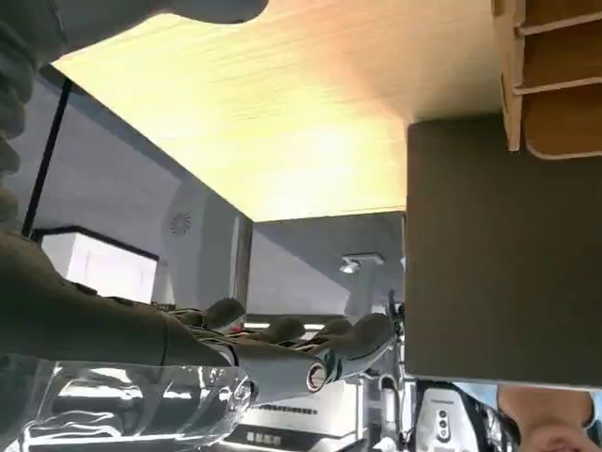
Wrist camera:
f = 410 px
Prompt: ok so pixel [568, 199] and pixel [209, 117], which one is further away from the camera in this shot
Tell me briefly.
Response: Checking pixel [568, 199] against pixel [209, 117], the farther from the camera turns out to be pixel [209, 117].

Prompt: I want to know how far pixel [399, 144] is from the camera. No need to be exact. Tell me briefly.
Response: The distance between the lens and pixel [399, 144] is 44 cm.

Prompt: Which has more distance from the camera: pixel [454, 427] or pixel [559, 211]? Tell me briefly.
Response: Ranking pixel [559, 211] and pixel [454, 427] by depth, the farther comes out as pixel [454, 427].

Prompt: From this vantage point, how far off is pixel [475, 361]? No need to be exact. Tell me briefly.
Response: Pixel [475, 361] lies at roughly 24 cm from the camera.

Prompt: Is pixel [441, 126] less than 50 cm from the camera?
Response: yes

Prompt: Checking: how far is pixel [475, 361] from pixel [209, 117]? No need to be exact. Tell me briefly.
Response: The vector from pixel [475, 361] to pixel [209, 117] has a length of 33 cm.

